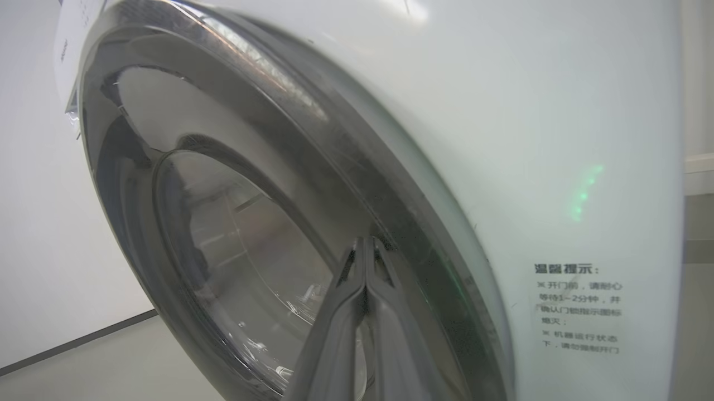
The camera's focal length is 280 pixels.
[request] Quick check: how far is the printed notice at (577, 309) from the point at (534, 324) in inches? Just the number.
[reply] 0.6
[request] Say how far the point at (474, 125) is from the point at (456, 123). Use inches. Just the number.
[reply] 0.2
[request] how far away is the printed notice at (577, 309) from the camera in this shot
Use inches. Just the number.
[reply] 3.5
